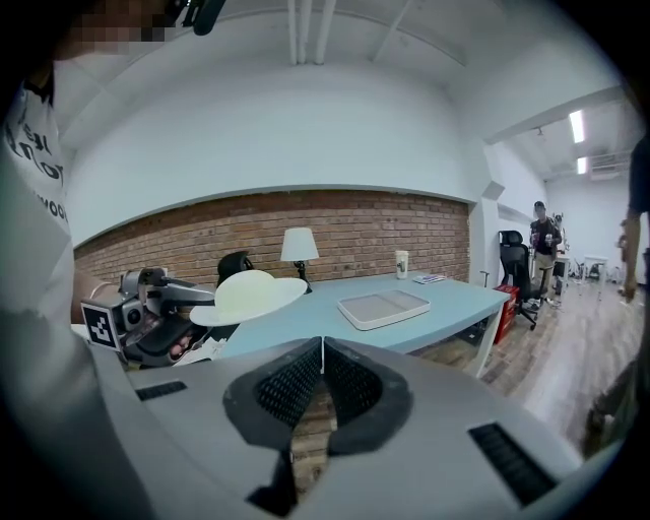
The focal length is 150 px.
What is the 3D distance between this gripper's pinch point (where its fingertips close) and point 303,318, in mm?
496

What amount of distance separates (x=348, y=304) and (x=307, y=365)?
0.57 metres

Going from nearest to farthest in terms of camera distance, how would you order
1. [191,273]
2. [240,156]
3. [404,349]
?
1. [404,349]
2. [240,156]
3. [191,273]

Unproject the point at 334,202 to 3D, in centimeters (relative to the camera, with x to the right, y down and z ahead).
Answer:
(7.8, -44.9, 112.2)

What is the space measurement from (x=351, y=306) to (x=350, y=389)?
1.827ft

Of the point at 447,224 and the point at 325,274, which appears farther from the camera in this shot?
the point at 447,224

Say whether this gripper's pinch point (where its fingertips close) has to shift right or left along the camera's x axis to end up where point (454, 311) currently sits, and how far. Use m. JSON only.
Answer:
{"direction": "right", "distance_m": 0.494}

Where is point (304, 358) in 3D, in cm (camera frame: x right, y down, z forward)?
(-1.2, 5.8, 8.3)

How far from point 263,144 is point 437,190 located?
146.0 centimetres

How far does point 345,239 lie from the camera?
1.16 m

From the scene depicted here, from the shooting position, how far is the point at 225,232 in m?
1.01

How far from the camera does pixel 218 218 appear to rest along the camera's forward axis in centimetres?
99.3

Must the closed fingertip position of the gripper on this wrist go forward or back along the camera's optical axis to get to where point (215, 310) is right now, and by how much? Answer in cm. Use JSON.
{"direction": "forward", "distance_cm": 5.6}

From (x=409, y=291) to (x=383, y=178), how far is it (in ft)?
2.74

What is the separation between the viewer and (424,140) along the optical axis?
106.4 cm

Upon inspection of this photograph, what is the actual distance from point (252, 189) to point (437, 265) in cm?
174.2

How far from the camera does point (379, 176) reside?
3.351ft

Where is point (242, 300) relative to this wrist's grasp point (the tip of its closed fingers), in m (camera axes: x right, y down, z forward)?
(-0.087, -0.009, 0.054)

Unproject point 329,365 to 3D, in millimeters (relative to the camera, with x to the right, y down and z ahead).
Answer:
(4, 71, 94)

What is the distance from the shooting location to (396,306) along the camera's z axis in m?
0.56

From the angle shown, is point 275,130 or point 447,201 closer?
point 275,130

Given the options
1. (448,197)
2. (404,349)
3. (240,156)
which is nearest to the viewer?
(404,349)

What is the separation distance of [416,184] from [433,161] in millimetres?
368

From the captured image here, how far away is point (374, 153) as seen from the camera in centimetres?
100.1

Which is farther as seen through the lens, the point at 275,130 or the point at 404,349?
the point at 275,130

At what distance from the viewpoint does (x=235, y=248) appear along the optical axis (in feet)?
3.39

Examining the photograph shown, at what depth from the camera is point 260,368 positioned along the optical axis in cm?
6.4
